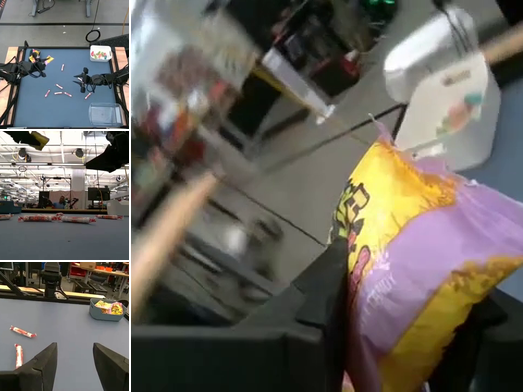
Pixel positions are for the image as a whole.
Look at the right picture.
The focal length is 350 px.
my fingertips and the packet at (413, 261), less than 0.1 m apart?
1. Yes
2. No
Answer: 1
